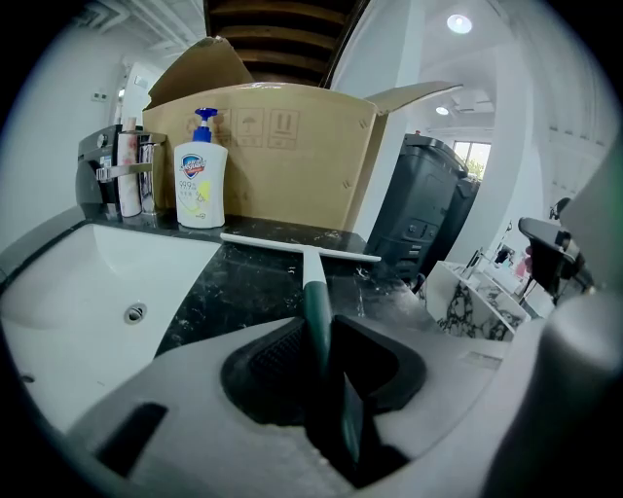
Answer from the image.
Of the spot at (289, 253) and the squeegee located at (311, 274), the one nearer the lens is the squeegee located at (311, 274).
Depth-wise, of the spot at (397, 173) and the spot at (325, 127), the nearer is the spot at (325, 127).
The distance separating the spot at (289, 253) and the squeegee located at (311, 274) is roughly 0.100 m.
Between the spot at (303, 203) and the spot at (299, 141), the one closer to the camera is the spot at (299, 141).
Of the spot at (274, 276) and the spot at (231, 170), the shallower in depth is the spot at (274, 276).
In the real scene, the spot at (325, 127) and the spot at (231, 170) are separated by 0.196 m, point to point.
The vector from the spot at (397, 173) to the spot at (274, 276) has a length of 0.823 m.
